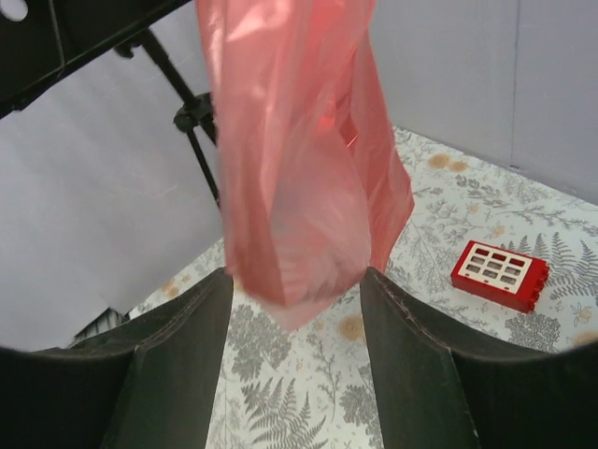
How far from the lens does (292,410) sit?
1.643 ft

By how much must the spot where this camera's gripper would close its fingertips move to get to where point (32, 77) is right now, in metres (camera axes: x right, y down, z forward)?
(-0.280, -0.178, 0.233)

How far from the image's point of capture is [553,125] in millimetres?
495

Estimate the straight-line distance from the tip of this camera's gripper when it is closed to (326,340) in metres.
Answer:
0.426

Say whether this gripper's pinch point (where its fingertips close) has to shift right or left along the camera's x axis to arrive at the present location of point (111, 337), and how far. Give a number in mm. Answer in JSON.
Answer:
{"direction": "left", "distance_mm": 39}

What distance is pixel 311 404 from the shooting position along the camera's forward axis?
1.624 feet

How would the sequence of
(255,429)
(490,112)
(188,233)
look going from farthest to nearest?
(188,233) > (490,112) > (255,429)

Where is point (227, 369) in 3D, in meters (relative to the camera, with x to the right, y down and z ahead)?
(-0.115, 0.225, 0.587)

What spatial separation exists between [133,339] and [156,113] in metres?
0.673

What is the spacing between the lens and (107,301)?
79.9 centimetres

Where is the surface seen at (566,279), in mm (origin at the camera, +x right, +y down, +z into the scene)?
(339, 64, 460)

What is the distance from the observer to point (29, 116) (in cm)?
57.1

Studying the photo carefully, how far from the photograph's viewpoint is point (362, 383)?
48.4cm

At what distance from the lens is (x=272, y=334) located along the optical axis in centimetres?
59.4

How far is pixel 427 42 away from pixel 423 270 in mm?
361

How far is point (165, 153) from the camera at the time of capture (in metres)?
0.711

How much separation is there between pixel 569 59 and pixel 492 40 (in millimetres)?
100

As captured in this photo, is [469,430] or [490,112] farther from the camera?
[490,112]

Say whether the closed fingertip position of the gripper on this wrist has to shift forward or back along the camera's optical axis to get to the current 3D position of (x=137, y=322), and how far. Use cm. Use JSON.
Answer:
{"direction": "back", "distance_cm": 6.0}

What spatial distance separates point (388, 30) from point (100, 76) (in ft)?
1.613

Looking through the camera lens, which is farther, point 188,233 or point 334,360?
point 188,233

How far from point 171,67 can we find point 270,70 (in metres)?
0.391

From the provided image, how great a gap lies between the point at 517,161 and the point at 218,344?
0.619m

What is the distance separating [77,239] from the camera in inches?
27.58

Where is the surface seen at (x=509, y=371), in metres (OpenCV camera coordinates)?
(0.026, 0.018, 0.045)

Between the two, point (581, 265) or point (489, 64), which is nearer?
point (581, 265)

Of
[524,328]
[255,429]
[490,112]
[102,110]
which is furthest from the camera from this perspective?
[102,110]
